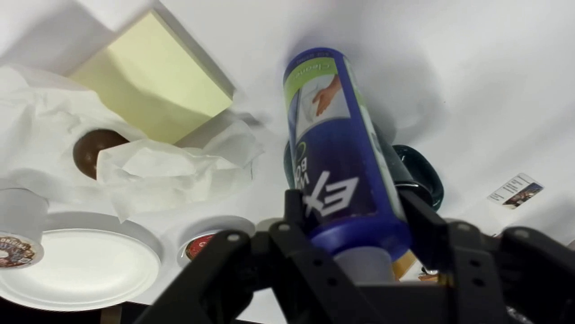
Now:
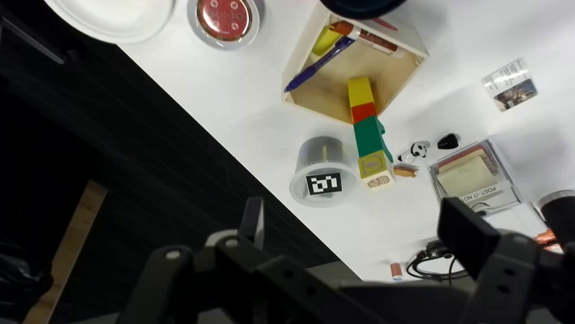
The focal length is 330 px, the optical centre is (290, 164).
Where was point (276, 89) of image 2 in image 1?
hidden
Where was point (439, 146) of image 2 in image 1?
hidden
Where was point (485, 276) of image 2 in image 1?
on the gripper
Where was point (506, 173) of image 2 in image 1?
hidden
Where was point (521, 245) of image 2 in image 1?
on the gripper
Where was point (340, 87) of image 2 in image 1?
hidden
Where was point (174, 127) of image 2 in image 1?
hidden
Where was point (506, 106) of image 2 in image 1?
[516, 205]
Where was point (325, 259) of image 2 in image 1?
hidden
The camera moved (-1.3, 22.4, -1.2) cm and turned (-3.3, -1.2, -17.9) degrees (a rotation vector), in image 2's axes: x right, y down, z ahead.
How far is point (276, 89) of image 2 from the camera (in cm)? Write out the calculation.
In image 1: hidden, so can't triangulate
Depth by eye ≈ 48.3 cm
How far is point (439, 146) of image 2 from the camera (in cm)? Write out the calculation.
In image 1: hidden, so can't triangulate
Depth by eye ≈ 56.1 cm
